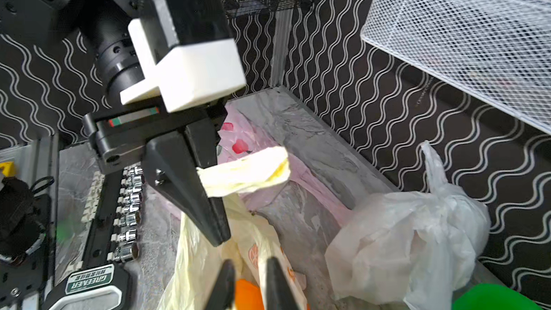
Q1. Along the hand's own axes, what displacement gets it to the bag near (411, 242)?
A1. Right: 9.2in, down: 7.7in, forward: 7.4in.

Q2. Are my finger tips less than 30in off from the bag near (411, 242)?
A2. Yes.

